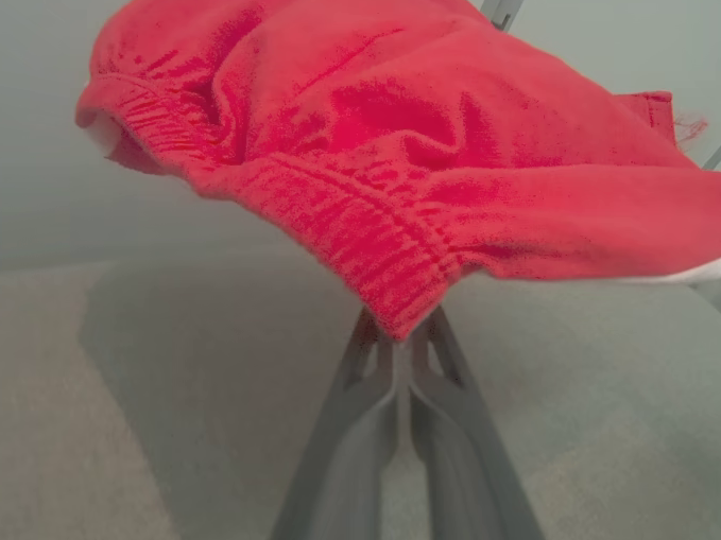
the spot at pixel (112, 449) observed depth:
0.29 m
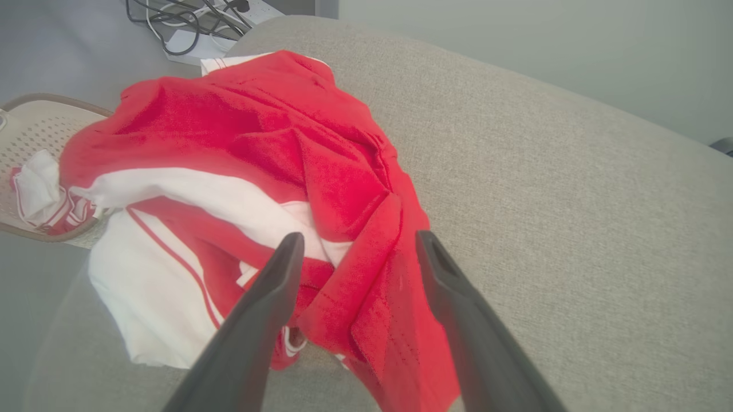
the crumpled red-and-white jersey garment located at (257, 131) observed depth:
0.17 m
